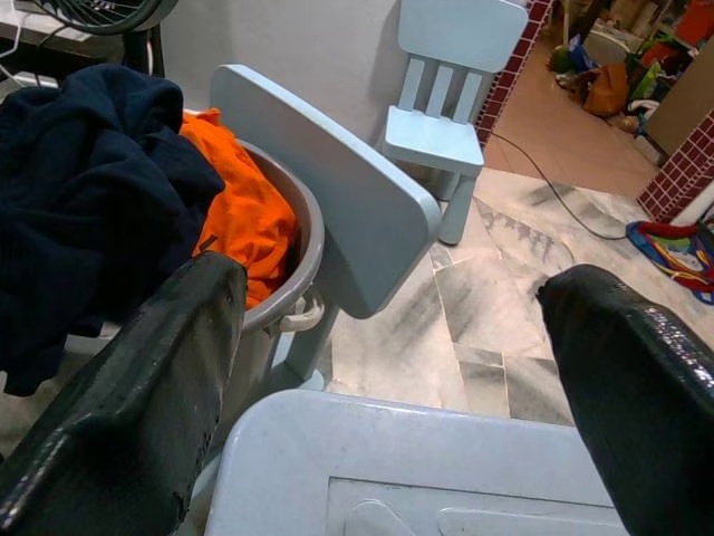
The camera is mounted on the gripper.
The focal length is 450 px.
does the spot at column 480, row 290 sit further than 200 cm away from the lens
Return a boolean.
false
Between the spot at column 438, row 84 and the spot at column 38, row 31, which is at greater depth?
the spot at column 438, row 84
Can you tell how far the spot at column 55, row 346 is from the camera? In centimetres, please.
about 31.8 cm
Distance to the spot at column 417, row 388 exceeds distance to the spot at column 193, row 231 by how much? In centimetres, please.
about 68.1 cm
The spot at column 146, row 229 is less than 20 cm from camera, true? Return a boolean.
false
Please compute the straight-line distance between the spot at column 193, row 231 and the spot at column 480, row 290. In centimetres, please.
about 110.8 cm
